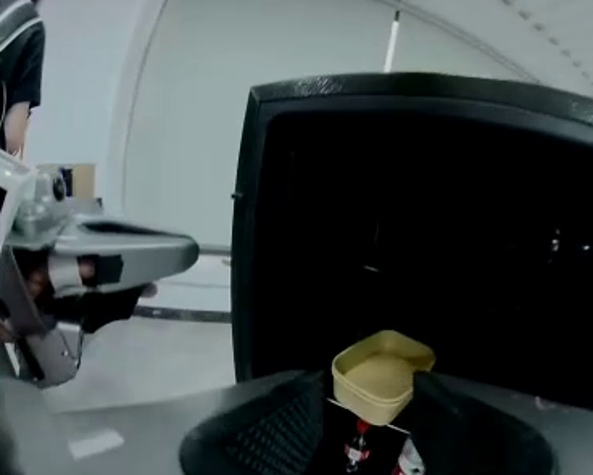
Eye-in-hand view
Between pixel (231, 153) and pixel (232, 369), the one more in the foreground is pixel (232, 369).
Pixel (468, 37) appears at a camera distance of 4.9 ft.
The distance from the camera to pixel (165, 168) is 5.3 ft.
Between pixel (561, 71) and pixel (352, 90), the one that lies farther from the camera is pixel (561, 71).
